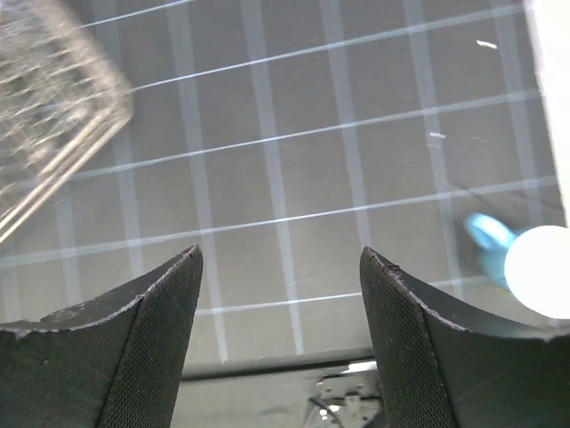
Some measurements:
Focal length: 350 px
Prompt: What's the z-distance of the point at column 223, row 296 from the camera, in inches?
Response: It's 18.7 in away.

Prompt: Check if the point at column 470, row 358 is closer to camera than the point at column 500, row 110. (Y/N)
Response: Y

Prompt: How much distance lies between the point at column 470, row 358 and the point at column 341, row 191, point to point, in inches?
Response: My estimate is 15.6 in.

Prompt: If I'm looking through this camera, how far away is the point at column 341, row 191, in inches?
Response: I'd say 17.9 in.

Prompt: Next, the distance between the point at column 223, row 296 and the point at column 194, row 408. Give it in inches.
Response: approx 6.3 in

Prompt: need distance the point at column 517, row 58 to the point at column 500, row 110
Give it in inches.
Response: It comes to 2.7 in.

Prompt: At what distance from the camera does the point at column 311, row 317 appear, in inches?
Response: 18.0 in, roughly.

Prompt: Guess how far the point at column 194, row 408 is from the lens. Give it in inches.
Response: The point at column 194, row 408 sits about 18.7 in away.

